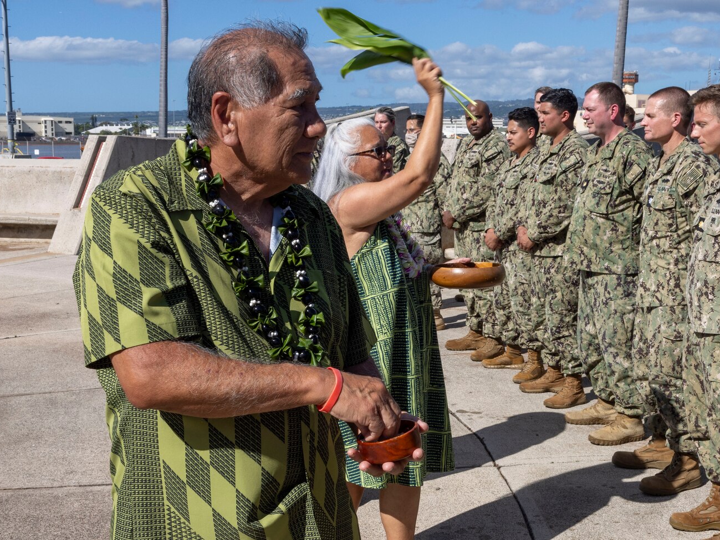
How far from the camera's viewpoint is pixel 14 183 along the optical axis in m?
14.2

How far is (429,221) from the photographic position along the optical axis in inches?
365

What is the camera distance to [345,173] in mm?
3834

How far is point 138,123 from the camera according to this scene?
56390 mm

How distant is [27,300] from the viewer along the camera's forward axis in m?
9.15

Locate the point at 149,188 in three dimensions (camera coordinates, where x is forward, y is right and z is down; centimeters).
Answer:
(190, -49, -19)

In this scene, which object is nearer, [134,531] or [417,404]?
[134,531]

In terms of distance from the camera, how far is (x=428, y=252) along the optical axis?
9324 mm

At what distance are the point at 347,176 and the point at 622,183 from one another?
99.9 inches

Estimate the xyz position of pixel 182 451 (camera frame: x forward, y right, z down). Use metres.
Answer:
(1.88, -0.41, 0.42)

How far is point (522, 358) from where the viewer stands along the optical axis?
771 centimetres

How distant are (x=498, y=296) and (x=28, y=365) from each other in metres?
4.23

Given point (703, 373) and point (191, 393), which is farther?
point (703, 373)

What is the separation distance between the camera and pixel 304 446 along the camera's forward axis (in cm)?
201

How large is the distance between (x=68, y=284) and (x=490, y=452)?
6.68 meters

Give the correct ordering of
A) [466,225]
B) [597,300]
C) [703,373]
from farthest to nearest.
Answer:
1. [466,225]
2. [597,300]
3. [703,373]

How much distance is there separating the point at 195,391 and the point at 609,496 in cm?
351

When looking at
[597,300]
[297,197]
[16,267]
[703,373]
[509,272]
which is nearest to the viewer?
[297,197]

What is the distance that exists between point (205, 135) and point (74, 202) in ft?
36.7

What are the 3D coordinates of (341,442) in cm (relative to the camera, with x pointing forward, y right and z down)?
(228, -5, 48)

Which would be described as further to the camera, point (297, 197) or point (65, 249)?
point (65, 249)

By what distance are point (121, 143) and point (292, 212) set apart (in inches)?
453

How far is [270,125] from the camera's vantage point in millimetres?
2009
